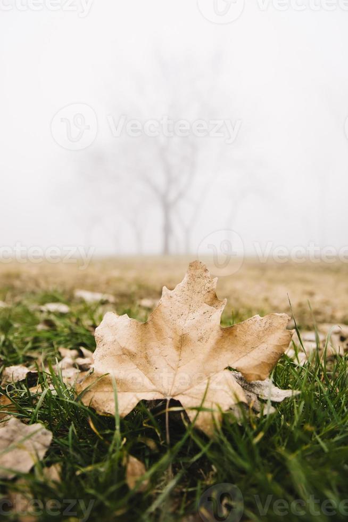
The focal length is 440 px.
Please tell me the depth of the fallen leaf fragment at (182, 354) as seen from the camera.
(A) 20.0 cm
(B) 12.4 cm
(C) 7.6 cm
(D) 32.4 cm
(D)
What's the camera depth reading for point (113, 400)?
(A) 86.3 cm
(B) 31.9 cm
(C) 52.5 cm
(D) 142.0 cm
(B)
depth of point (229, 395)
(A) 31.5 cm
(B) 16.0 cm
(A)
What's the depth of point (196, 417) in this frame?
(A) 141.3 cm
(B) 31.2 cm
(C) 14.7 cm
(D) 66.4 cm
(B)
How far is point (204, 432) from where the picture was taken?
(A) 58.0 cm
(B) 31.3 cm
(B)
For the log: distance between the fallen leaf fragment at (182, 354) and point (229, 395)?
(A) 20.0 cm
(B) 9.3 cm
(C) 4.4 cm
(D) 2.0 cm
(C)
